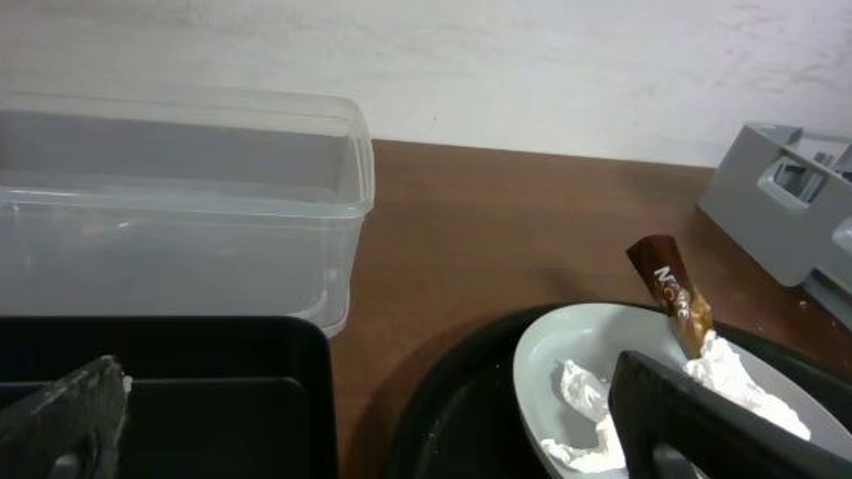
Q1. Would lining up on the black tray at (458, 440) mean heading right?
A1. yep

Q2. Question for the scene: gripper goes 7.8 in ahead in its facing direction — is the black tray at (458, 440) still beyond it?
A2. nope

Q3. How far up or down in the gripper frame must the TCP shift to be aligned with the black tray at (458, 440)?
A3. down by 6.5 in

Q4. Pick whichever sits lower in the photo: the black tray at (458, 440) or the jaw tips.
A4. the black tray at (458, 440)

